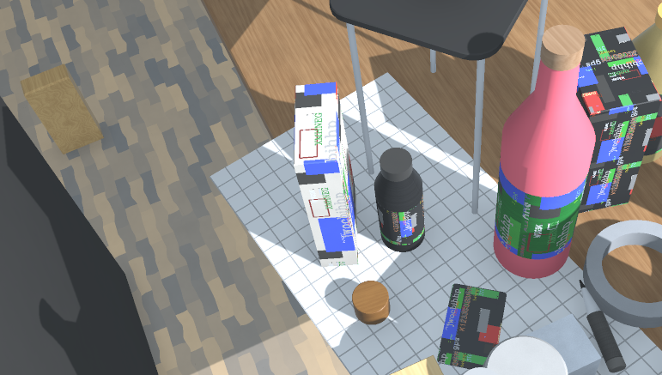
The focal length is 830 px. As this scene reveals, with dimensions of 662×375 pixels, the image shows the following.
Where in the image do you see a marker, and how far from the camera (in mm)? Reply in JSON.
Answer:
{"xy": [603, 333], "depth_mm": 768}

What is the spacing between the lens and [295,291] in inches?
33.43

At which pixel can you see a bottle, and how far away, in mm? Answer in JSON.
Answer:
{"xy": [544, 163], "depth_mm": 667}

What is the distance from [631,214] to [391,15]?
35.2cm

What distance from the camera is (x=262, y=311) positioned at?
1860mm

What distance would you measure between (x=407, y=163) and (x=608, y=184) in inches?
8.50

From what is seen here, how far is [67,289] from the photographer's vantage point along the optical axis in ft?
4.23

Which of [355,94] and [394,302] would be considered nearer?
[394,302]

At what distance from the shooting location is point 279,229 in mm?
893

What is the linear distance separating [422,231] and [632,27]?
0.39 meters

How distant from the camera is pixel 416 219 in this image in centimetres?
81.6

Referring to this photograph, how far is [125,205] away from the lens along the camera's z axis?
206.9cm

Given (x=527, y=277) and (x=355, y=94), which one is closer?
(x=527, y=277)

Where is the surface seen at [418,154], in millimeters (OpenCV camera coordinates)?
(98, -37, 925)

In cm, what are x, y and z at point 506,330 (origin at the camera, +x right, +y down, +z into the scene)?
(16.9, 13.8, 79.8)

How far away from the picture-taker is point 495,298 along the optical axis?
81.7cm

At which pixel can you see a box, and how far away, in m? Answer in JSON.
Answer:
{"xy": [325, 172], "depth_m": 0.718}

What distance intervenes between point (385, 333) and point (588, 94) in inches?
11.65

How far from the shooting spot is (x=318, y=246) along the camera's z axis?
82.5cm
